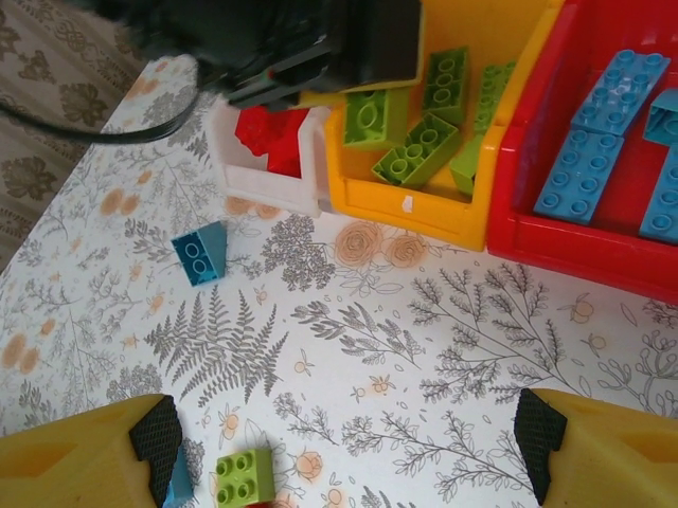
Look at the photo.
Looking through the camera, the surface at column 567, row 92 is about 10.1 inches away.
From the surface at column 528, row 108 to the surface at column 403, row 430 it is 7.9 inches.
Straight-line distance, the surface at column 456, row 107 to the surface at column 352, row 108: 4.6 inches.
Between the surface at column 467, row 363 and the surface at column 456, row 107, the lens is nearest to the surface at column 467, row 363.
